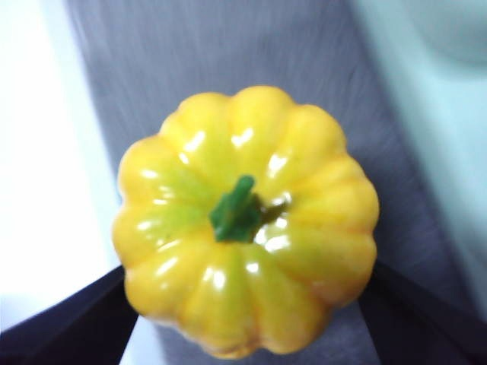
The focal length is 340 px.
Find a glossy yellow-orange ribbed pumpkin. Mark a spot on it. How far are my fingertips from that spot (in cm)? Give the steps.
Where the fingertips would meet: pixel (252, 263), depth ≈ 12.3 cm
Glossy yellow-orange ribbed pumpkin: pixel (245, 220), depth ≈ 9.0 cm
Ahead = object depth - fingertip depth = 9.0 - 12.3 = -3.3 cm
Right of the fingertips ≈ -0.2 cm
Down from the fingertips ≈ -1.9 cm
Straight-line distance = √(ahead² + right² + down²) = √((-3.3)² + (-0.2)² + (-1.9)²) = 3.8 cm
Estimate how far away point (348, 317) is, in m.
0.17
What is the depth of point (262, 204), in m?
0.10
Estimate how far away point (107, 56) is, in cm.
21.2
